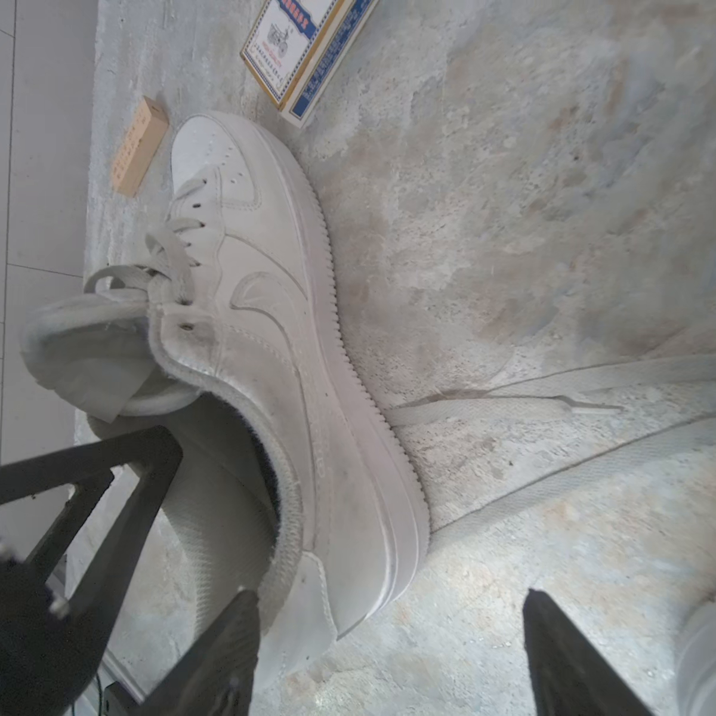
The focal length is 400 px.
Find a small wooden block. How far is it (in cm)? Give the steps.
Pixel: (137, 144)
Opposite edges: (118, 192), (158, 105)
Span in the image = √((158 - 118)² + (192 - 105)²) = 96 px
Physical span ≈ 8.2 cm
Distance from the camera = focal length · physical span / span in the image = 400 · 8.2 / 96 = 34.2 cm
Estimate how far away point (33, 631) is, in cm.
12.9
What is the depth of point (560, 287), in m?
0.170
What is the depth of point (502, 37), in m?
0.179
